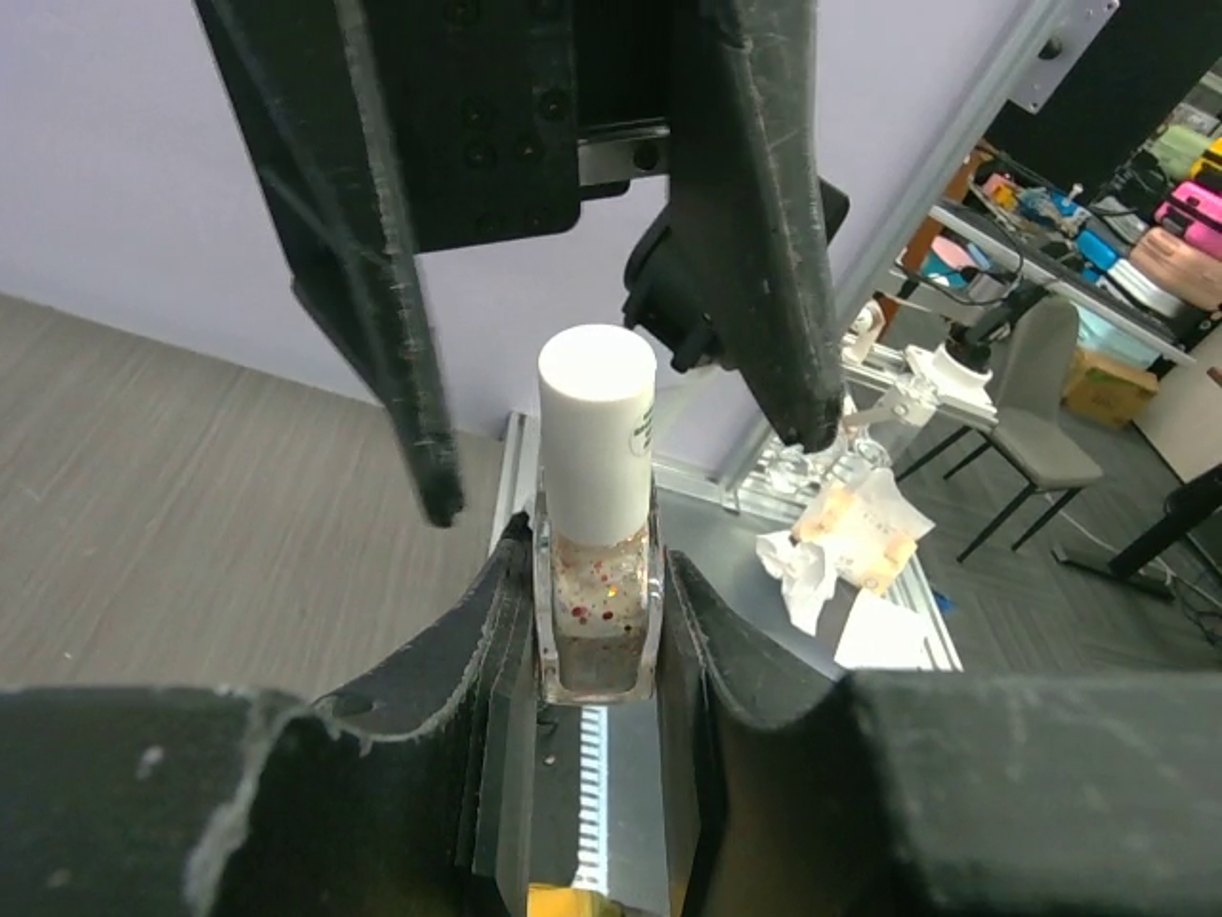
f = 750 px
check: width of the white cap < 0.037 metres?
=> yes
